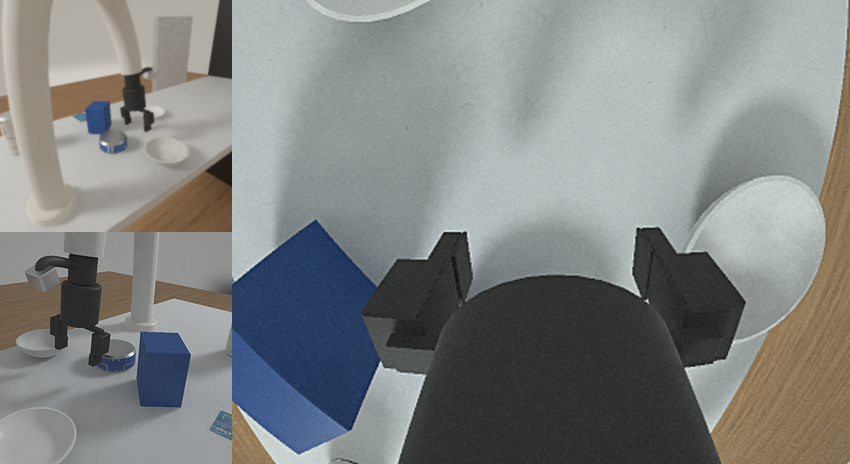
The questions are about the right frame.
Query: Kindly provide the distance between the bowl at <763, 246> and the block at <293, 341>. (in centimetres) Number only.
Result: 27.0
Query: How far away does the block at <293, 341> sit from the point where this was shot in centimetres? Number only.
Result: 12.2
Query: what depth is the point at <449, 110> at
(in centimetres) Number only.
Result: 16.3
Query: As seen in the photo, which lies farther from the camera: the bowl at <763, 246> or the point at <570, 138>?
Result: bowl at <763, 246>
